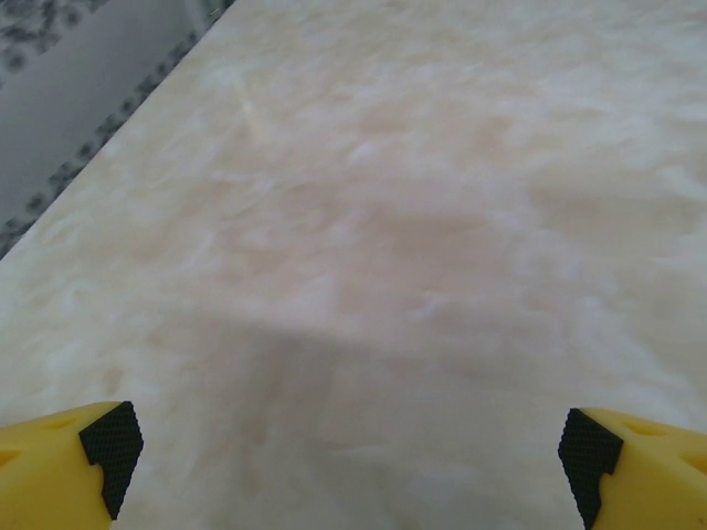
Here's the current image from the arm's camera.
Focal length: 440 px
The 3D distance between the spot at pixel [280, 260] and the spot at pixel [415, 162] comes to 9.1 centimetres.
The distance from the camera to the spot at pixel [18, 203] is 29.6 centimetres.
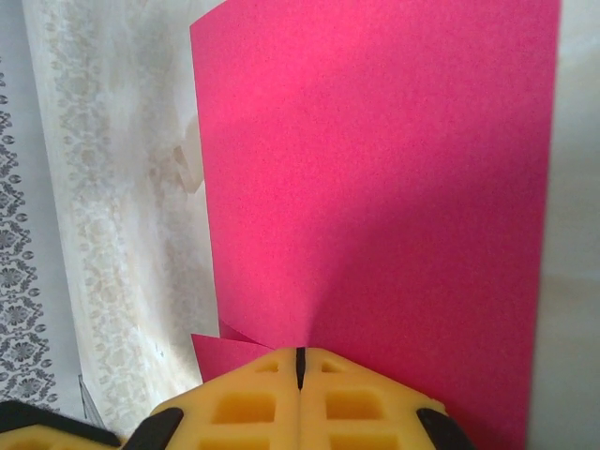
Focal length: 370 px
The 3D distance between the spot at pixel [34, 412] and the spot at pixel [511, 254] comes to 14.0 centimetres.
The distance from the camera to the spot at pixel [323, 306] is 9.2 centimetres.
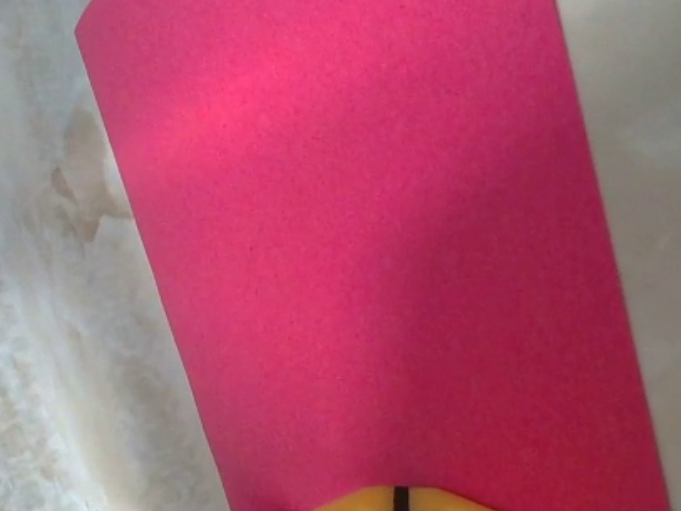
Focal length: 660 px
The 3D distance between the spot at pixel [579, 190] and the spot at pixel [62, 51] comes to 12.7 centimetres.
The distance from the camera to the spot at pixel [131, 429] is 18.0 centimetres.
